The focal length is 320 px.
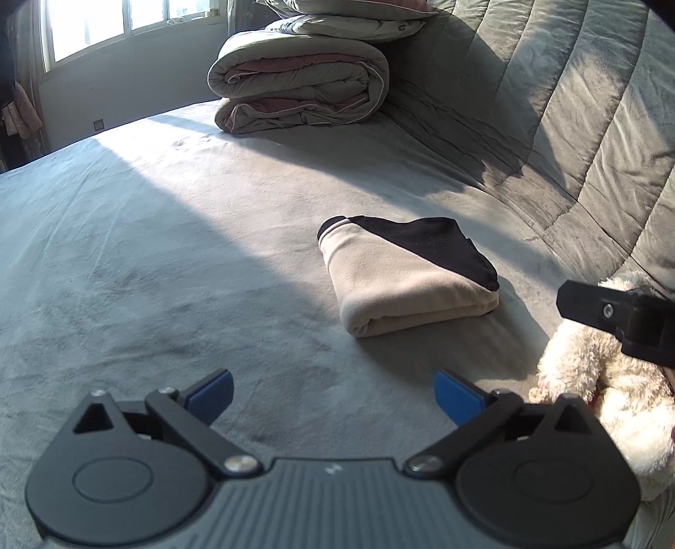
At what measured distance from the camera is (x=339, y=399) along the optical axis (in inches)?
11.86

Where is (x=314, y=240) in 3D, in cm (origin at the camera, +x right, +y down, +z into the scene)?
(-2.6, -8.3, 45.6)

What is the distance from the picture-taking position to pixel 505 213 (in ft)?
1.63

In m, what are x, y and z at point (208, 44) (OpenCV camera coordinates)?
(-0.856, -1.757, 1.543)

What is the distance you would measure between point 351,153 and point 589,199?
512 mm

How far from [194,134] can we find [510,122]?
2.791 feet

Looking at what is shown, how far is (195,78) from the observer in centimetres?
169.3

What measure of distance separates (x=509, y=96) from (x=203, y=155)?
0.72m

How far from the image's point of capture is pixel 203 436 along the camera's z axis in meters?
0.07

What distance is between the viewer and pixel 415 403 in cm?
29.8

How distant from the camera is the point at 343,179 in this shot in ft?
1.89

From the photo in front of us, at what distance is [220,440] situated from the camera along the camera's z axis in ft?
0.22

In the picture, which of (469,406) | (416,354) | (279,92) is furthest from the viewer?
(279,92)

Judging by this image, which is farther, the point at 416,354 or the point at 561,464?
the point at 416,354

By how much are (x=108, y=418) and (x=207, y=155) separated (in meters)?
0.75

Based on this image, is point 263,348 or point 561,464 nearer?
point 561,464

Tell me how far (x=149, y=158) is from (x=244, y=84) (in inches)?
12.73

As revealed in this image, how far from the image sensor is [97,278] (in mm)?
398

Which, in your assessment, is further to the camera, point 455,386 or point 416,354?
point 416,354

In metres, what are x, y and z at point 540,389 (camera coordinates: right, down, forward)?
(0.237, 0.103, 0.290)

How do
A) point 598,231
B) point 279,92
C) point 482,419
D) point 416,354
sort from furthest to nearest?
1. point 279,92
2. point 598,231
3. point 416,354
4. point 482,419

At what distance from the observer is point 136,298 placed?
0.38 meters
